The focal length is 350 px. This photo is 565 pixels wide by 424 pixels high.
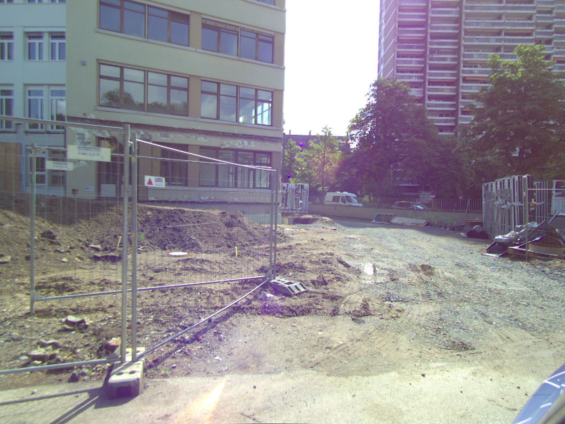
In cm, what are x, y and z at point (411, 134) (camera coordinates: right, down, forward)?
(1150, -671, 3154)

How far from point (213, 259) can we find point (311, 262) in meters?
2.38

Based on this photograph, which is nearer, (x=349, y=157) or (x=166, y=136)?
(x=166, y=136)

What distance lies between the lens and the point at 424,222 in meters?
24.0

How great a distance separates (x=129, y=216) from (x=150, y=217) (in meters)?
0.63

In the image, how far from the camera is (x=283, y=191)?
2778 centimetres

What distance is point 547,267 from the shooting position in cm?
895

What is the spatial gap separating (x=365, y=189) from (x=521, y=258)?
5855cm

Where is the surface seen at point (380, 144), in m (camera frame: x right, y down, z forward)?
(8.90, -5.91, 32.05)

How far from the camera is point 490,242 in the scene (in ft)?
45.2

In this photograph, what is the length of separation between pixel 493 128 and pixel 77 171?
2453cm

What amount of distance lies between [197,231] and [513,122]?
20.9m

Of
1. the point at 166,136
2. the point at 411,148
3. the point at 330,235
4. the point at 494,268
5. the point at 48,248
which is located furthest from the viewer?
the point at 411,148

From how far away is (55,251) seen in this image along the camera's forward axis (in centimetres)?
696

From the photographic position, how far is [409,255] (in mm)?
10502

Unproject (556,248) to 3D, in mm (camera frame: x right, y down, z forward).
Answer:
(7306, 935, 9558)

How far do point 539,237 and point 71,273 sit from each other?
38.2 feet

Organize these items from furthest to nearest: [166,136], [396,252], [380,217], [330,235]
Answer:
[380,217] → [166,136] → [330,235] → [396,252]

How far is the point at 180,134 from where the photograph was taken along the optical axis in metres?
21.6

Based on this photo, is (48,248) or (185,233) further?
(185,233)

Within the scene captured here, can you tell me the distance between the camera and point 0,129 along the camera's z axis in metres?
24.5

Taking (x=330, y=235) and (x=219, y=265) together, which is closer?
(x=219, y=265)

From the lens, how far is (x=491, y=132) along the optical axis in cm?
2265
